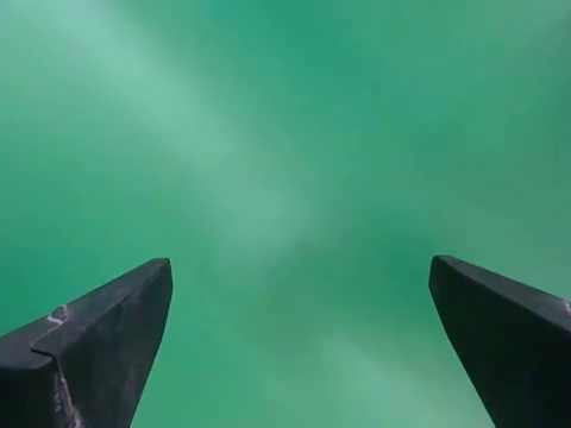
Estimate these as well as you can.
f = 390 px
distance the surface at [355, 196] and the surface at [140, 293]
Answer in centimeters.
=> 13.5 centimeters
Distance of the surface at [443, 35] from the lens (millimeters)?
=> 194 millimeters
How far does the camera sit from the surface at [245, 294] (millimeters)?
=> 210 millimeters
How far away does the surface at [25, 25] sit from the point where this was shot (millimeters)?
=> 256 millimeters
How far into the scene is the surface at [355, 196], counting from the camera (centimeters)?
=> 19.9 centimeters
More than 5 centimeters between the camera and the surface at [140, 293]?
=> yes
